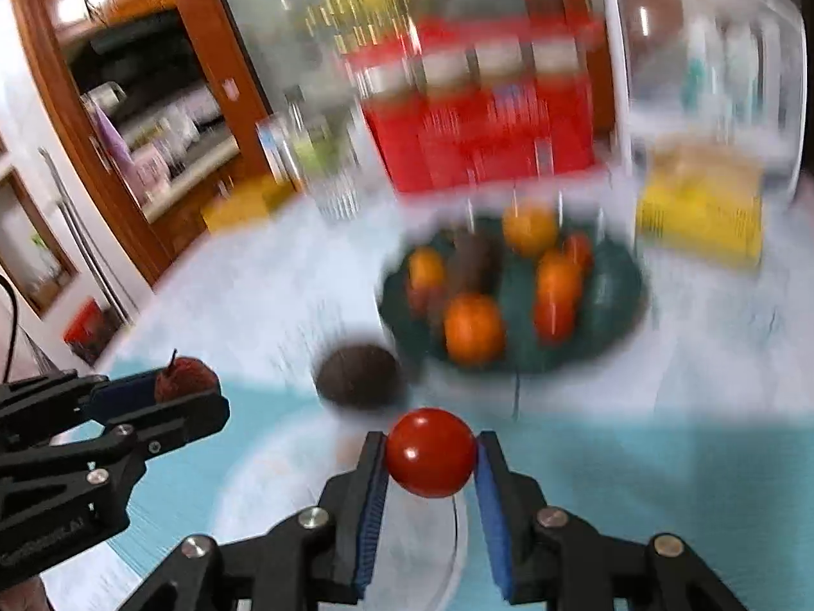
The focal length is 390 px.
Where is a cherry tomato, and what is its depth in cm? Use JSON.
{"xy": [551, 314], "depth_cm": 28.9}
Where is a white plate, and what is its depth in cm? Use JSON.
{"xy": [423, 540], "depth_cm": 22.7}
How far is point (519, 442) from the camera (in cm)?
25.8
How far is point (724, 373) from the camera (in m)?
0.24
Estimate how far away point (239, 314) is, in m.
0.46
